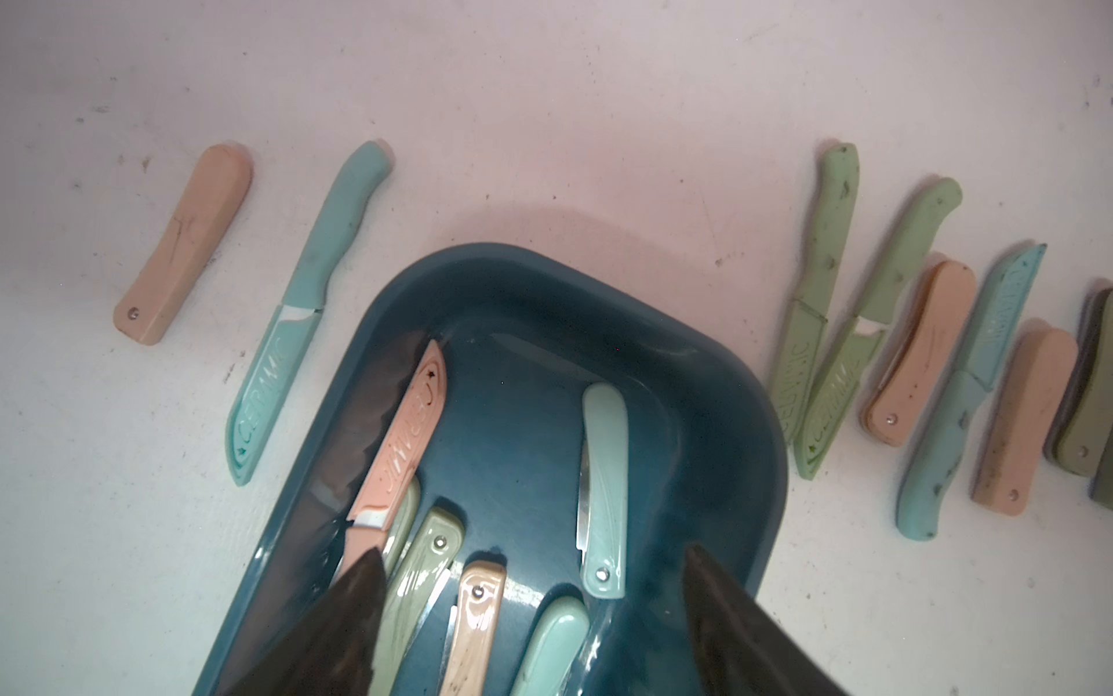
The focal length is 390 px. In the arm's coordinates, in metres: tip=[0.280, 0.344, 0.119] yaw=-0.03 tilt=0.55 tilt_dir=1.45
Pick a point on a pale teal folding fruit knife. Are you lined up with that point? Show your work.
Pale teal folding fruit knife: pixel (995, 317)
Going straight down, the gripper lands at: (532, 473)
Gap right in the image ≈ 0.258 m
Gap up in the image ≈ 0.078 m
Image right, in the arm's axes = (cos(yaw), sin(yaw)) = (cos(-0.03), sin(-0.03)) = (1.000, -0.030)
Image up, in the arm's axes = (-sin(yaw), cos(yaw)) = (0.030, 1.000)
Move = gap right × image right + gap up × image up = 0.258 × (1.000, -0.030) + 0.078 × (0.030, 1.000) = (0.260, 0.070) m
Goal = tip + move = (0.280, 0.344) + (0.260, 0.070) = (0.540, 0.414) m
Distance to move = √(0.260² + 0.070²) = 0.269 m
Lined up (within 0.02 m)? 0.269 ≥ 0.02, so no
